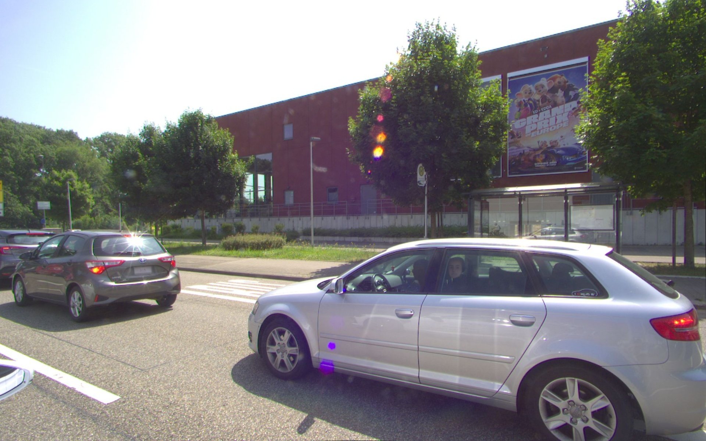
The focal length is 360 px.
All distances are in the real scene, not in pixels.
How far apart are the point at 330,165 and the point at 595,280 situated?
28.8 meters

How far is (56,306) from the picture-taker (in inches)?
281

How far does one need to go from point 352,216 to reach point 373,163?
1596cm

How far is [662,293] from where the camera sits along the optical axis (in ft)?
7.75

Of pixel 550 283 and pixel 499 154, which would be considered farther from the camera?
pixel 499 154

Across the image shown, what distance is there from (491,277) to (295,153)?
1206 inches

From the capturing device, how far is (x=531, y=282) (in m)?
3.23

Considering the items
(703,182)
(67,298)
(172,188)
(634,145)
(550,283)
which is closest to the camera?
(550,283)

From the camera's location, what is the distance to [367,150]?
43.7ft

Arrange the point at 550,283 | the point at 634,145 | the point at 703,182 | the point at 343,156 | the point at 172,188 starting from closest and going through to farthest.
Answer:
the point at 550,283
the point at 634,145
the point at 703,182
the point at 172,188
the point at 343,156

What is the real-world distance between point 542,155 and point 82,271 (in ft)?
76.7

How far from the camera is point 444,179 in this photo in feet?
43.9

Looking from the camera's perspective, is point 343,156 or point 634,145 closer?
point 634,145

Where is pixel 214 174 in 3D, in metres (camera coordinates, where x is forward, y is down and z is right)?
(21.05, -2.98, -8.09)

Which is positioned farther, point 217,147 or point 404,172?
point 217,147

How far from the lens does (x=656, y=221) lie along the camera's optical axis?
1813cm

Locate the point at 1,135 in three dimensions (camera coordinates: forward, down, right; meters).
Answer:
(65.34, -16.01, -63.64)

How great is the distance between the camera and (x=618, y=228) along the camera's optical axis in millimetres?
11241

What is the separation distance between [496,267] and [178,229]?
121 feet

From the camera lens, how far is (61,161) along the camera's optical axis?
7477 centimetres

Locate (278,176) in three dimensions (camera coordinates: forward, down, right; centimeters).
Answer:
(3359, -451, -692)

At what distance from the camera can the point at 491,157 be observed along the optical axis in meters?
12.4

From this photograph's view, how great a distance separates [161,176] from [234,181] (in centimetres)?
395
